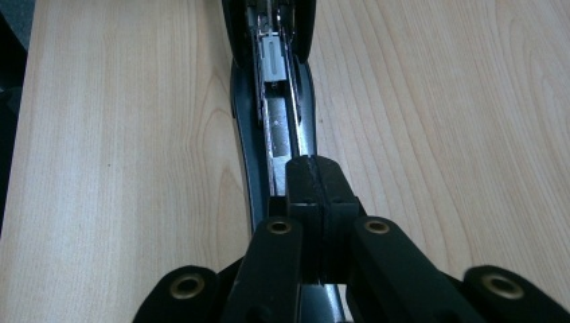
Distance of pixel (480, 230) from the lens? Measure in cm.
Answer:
17.2
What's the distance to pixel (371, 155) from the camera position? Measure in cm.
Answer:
18.6
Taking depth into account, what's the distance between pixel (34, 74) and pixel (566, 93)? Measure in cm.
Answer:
36.9
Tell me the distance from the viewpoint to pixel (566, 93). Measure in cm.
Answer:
20.6
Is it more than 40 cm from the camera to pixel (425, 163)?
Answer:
no
